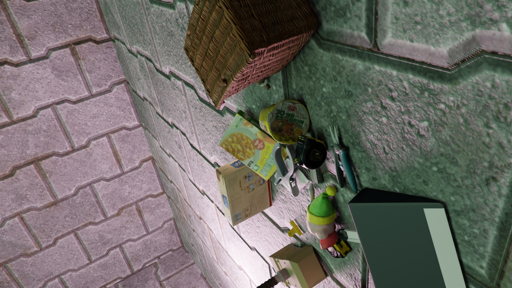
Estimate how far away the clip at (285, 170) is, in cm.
89.7
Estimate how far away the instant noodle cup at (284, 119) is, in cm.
84.2
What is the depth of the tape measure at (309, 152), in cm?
79.8
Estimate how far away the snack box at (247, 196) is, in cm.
111.9
